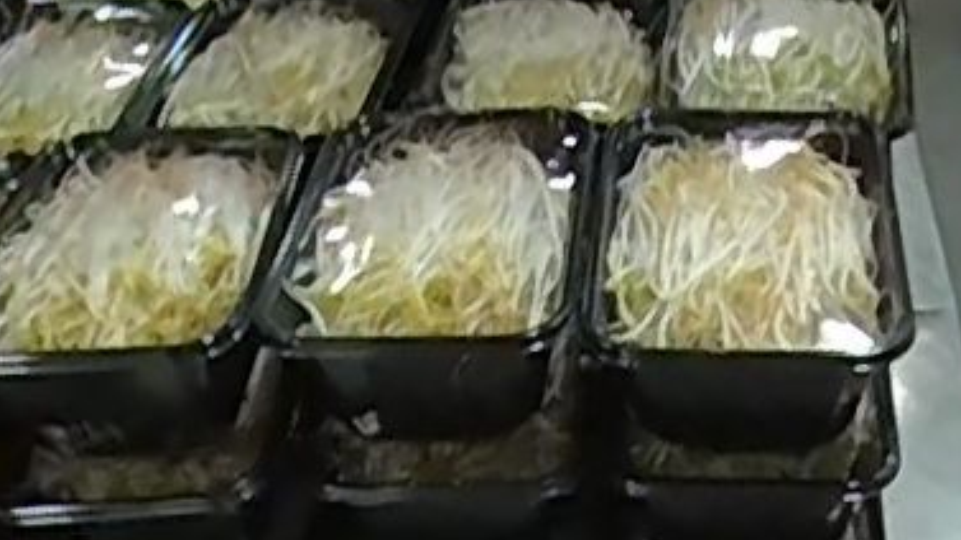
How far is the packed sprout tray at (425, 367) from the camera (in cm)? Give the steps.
Edge pixels: (260, 294), (577, 294)
True span ~ 13.7 cm
Span in pixels = 577 - 260 = 317 px
Focal length ~ 1420 px
Depth = focal length * true span / span in pixels = 1420 * 13.7 / 317 = 61.4 cm
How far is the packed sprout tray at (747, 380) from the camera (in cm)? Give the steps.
Edge pixels: (747, 115), (747, 450)
True span ~ 14.1 cm
Span in pixels = 450 - 115 = 335 px
Depth = focal length * true span / span in pixels = 1420 * 14.1 / 335 = 59.8 cm
